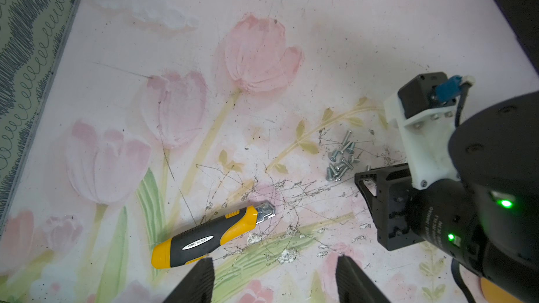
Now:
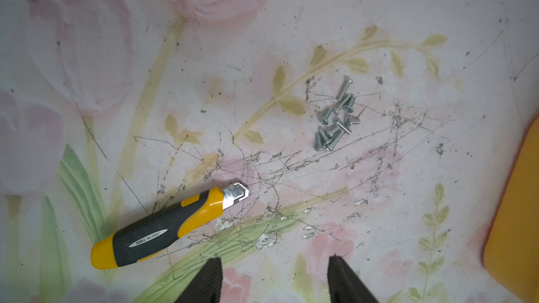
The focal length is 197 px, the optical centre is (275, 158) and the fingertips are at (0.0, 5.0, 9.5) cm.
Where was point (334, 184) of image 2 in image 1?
[342, 209]
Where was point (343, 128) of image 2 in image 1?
[347, 165]
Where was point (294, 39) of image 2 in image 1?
[311, 104]
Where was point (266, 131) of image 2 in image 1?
[290, 164]
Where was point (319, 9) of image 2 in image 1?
[327, 86]
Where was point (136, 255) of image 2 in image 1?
[186, 257]
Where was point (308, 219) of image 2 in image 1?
[322, 238]
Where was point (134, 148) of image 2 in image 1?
[194, 173]
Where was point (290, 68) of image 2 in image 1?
[308, 122]
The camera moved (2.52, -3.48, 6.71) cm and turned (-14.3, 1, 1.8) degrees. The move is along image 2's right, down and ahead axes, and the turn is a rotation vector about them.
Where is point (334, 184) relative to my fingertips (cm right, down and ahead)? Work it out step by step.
Match in image 1: (342, 209)
Lens distortion: small, but non-square pixels can throw off triangulation
Estimated depth ≈ 22.6 cm
Right of the camera ≈ 6.8 cm
Down from the camera ≈ 2.8 cm
From the fingertips = (right, down, depth) - fingertips = (6.8, 2.8, 22.6) - (0.0, 5.0, 9.5) = (6.8, -2.2, 13.1) cm
Is that point where the fingertips would close? no
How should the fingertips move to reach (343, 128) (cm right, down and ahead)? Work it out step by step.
Match in image 1: (347, 165)
Lens distortion: small, but non-square pixels can throw off triangulation
Estimated depth ≈ 21.1 cm
Right of the camera ≈ 7.3 cm
Down from the camera ≈ -3.0 cm
From the fingertips = (right, down, depth) - fingertips = (7.3, -3.0, 21.1) - (0.0, 5.0, 9.5) = (7.3, -8.0, 11.6) cm
Is that point where the fingertips would close? no
